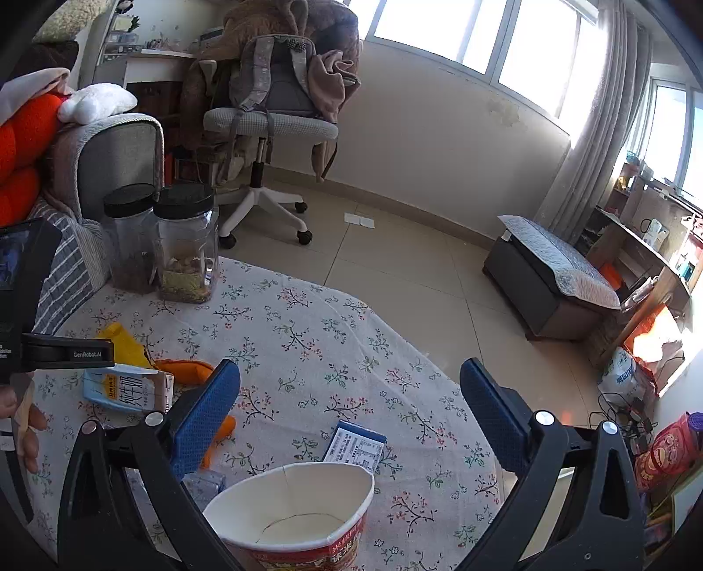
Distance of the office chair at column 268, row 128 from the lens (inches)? 27.9 inches
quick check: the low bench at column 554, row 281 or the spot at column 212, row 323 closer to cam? the spot at column 212, row 323
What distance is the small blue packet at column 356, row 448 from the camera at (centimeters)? 25.1 centimeters
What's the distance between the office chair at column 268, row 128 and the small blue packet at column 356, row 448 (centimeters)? 85.0 centimeters
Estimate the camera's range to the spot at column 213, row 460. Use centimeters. 21.1 centimeters
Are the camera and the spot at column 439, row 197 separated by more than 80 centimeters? yes
